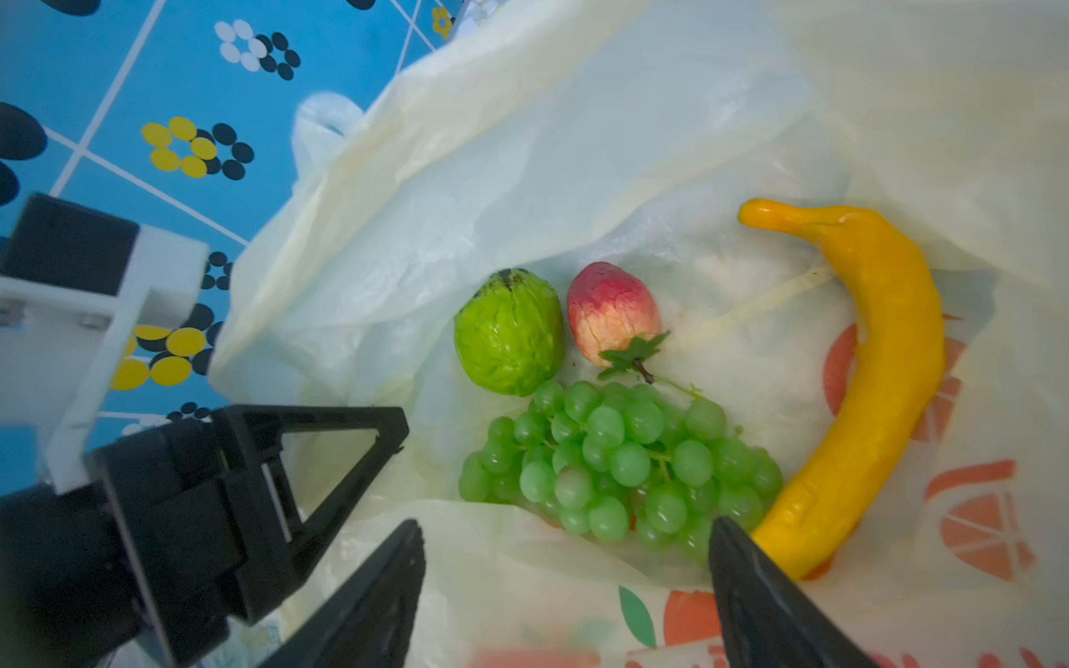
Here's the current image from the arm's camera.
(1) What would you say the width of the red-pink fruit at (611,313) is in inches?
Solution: Approximately 1.8 in
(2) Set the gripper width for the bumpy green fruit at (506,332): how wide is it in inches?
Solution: Approximately 2.6 in
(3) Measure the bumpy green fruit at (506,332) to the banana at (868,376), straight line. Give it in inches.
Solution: Approximately 6.7 in
